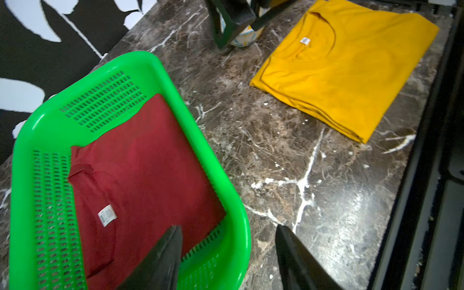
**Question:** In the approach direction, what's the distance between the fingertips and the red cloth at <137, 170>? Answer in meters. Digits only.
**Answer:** 0.18

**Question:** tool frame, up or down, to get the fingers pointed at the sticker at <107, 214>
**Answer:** down

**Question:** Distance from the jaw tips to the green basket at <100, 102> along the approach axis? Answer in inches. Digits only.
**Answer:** 10

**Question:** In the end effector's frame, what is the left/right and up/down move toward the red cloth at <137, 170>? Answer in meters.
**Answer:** left: 0.16, down: 0.09

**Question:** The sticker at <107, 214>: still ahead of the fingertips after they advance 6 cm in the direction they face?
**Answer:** Yes

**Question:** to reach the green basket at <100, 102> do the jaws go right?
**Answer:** No

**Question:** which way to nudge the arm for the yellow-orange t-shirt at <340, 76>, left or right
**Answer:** right

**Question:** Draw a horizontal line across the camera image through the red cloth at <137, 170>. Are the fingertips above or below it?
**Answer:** Below

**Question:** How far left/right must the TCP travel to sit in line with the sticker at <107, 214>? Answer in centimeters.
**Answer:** left: 20

